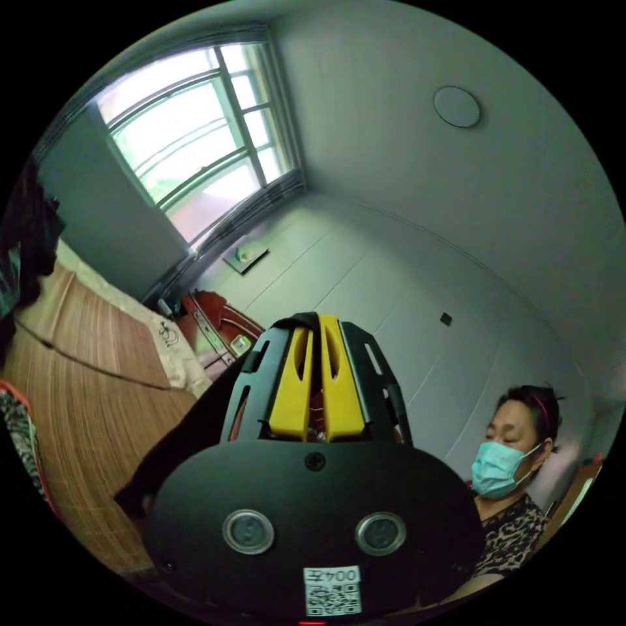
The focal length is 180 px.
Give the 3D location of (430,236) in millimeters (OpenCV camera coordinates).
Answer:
(1631, -1181, 2177)

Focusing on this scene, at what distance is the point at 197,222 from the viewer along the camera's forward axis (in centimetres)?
206.4

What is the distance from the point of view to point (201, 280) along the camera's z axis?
92.09 inches

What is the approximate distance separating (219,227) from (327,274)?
1.731m

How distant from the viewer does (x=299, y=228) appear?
2486 millimetres

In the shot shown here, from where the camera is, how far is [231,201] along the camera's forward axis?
224.1 centimetres

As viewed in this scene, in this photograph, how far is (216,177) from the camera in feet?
6.037

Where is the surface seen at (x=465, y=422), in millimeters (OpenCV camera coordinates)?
(1421, 993, 1234)

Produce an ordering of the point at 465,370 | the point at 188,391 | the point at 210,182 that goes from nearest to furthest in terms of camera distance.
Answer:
1. the point at 188,391
2. the point at 465,370
3. the point at 210,182

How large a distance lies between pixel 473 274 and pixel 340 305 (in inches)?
73.18

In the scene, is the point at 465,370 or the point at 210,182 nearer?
the point at 465,370

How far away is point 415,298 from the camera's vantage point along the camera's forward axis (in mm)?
1828

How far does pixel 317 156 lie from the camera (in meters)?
2.172

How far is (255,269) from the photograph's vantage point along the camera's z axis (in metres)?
2.257

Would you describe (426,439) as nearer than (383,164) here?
Yes

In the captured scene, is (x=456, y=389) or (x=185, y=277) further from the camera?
(x=185, y=277)

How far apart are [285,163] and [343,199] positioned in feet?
3.838

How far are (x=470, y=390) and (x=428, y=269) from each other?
1455 millimetres

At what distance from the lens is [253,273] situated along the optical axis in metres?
2.235

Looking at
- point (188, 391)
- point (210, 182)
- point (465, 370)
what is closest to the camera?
point (188, 391)

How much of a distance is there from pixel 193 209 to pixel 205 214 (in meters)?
0.195

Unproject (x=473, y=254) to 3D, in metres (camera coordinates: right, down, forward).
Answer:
(2.127, -0.871, 1.850)

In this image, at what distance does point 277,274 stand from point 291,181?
183.5 cm
